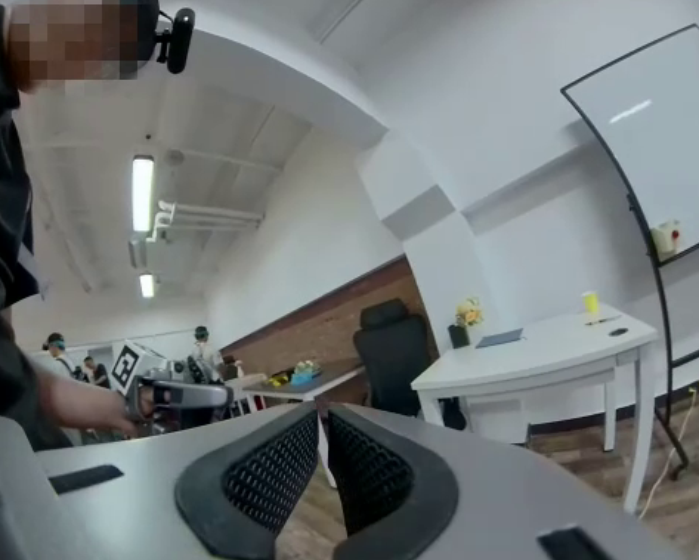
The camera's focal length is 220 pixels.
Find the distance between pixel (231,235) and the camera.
341.8 cm.
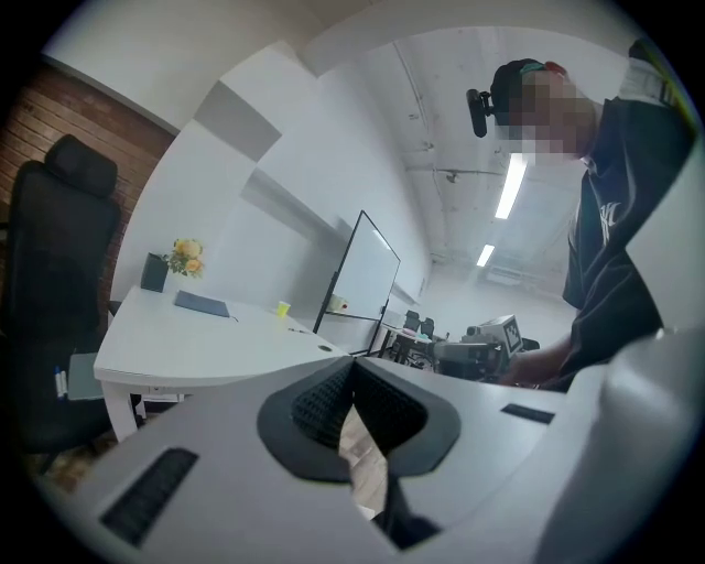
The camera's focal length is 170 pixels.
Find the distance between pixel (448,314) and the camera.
470.7 cm.
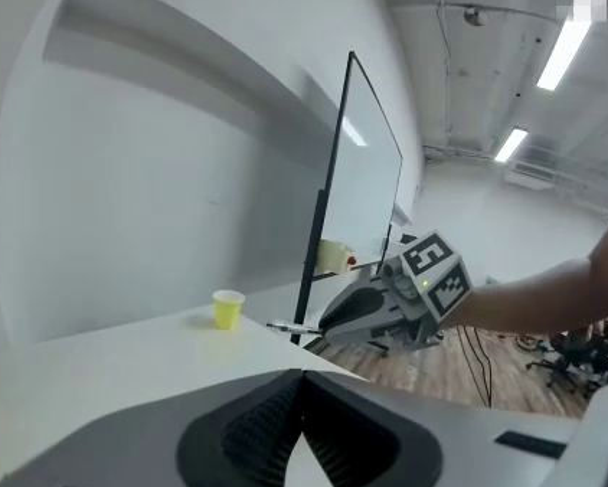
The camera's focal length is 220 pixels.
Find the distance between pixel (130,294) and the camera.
52.8 cm.
